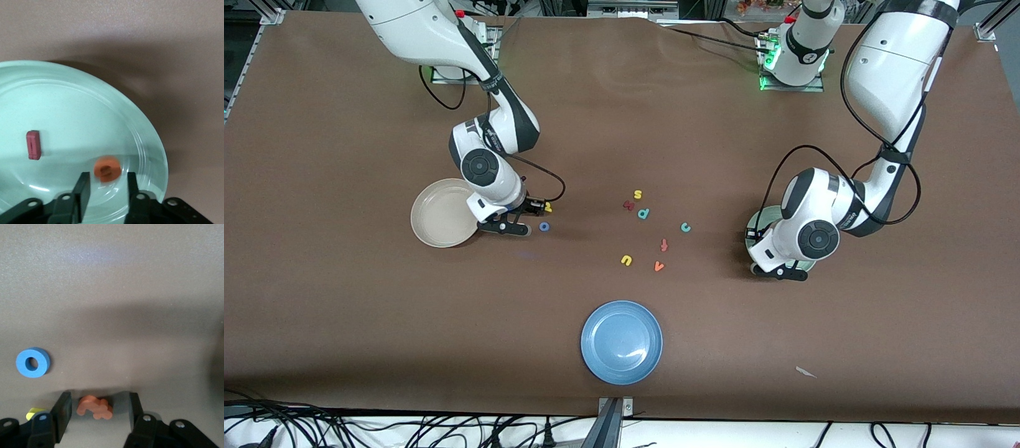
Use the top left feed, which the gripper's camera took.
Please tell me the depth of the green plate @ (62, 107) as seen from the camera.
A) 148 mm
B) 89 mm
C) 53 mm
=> A) 148 mm
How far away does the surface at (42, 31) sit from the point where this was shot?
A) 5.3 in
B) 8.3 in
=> A) 5.3 in
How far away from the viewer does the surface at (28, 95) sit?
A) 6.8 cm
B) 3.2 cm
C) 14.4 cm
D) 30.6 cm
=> C) 14.4 cm
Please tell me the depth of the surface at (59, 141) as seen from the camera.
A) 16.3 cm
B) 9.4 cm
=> A) 16.3 cm
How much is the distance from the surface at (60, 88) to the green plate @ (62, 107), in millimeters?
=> 17 mm
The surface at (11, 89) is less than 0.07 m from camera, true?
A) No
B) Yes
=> A) No
